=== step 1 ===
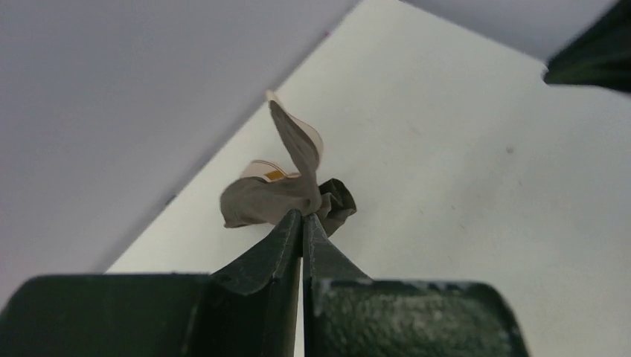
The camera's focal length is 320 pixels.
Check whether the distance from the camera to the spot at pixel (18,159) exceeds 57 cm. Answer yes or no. No
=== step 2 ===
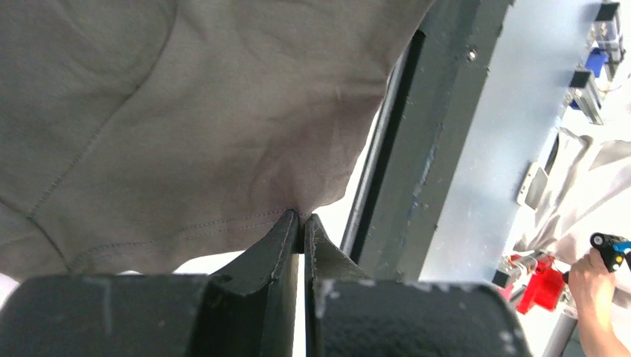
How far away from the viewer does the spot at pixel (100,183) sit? About 13.0 cm
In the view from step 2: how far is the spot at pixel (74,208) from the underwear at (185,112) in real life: About 5.9 cm
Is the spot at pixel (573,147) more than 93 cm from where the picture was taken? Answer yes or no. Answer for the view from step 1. No
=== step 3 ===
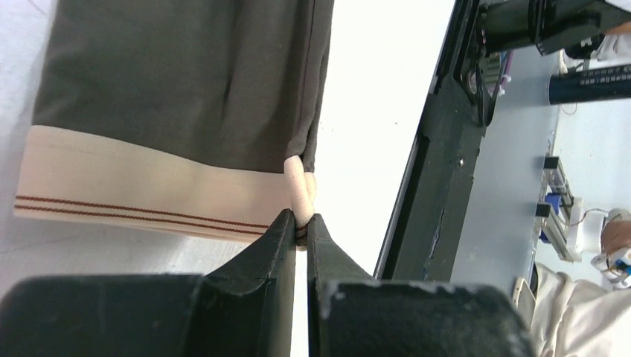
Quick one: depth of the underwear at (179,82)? About 15.6 cm
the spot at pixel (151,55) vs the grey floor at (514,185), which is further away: The grey floor at (514,185)
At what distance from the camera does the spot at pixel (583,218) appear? About 85.7 cm
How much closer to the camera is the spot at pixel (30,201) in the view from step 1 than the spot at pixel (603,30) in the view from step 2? 24.2 cm
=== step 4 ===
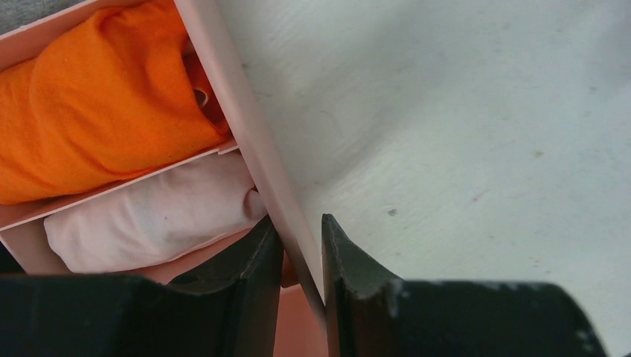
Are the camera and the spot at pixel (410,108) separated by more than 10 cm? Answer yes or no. Yes
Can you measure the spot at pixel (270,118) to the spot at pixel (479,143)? About 12.3 cm
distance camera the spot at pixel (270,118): About 18.3 cm
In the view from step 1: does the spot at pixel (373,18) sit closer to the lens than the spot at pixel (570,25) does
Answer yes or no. No
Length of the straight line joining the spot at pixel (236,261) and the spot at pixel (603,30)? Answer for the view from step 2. About 81.6 cm
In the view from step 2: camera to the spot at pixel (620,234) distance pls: About 79.9 cm
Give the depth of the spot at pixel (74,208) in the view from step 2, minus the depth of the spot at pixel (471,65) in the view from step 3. -28.4 cm
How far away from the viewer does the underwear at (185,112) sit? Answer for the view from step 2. About 13.8 cm
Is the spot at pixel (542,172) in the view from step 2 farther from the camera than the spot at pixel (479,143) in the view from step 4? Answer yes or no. Yes
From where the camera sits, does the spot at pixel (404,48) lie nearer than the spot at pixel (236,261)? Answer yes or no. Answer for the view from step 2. No
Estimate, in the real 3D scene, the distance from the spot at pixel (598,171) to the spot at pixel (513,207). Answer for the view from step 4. About 5.4 cm
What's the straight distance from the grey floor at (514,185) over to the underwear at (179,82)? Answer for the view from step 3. About 61.6 cm
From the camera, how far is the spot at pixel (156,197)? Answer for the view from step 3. About 15.0 cm
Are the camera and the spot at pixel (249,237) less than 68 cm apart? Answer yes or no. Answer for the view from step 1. Yes
